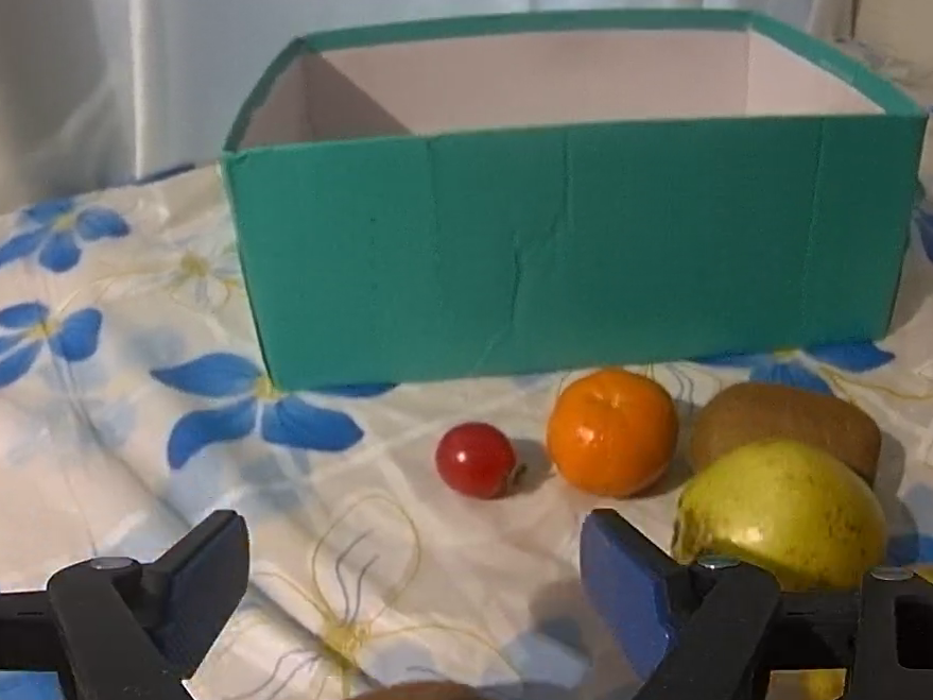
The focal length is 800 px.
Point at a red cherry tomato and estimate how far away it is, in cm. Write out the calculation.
Pixel: (476, 462)
Endpoints: (435, 461), (517, 461)
Size in the image = 517 − 435 = 82 px
Real size ≈ 2.8 cm
Depth = focal length × real size / size in the image = 800 × 2.8 / 82 = 27.3 cm
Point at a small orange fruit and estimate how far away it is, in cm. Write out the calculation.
Pixel: (611, 433)
Endpoints: (551, 412), (673, 453)
Size in the image = √((673 − 551)² + (453 − 412)²) = 129 px
Real size ≈ 4.4 cm
Depth = focal length × real size / size in the image = 800 × 4.4 / 129 = 27.3 cm
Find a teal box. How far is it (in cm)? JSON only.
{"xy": [512, 193], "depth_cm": 28.2}
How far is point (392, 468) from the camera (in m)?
0.291
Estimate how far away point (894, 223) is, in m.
0.284
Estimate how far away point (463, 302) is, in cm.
31.0
